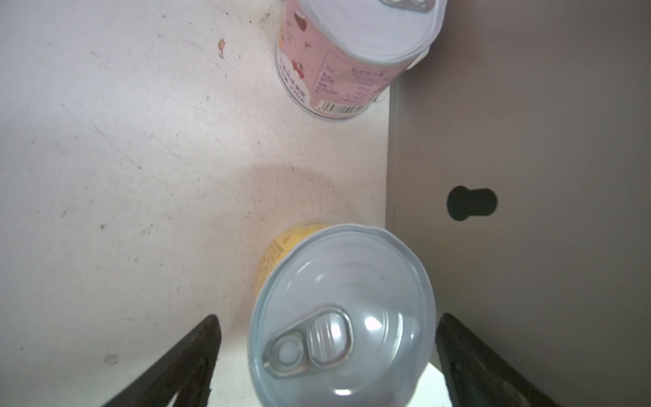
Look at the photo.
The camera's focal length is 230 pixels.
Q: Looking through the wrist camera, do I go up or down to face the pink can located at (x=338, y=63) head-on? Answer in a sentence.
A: In this camera frame, the fingers aim at the pink can located at (x=338, y=63) once they move up.
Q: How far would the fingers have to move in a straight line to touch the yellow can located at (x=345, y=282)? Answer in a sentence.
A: The yellow can located at (x=345, y=282) is located 0.026 meters from the end effector's fingertips.
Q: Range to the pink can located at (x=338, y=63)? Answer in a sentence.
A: The depth of the pink can located at (x=338, y=63) is 0.100 meters.
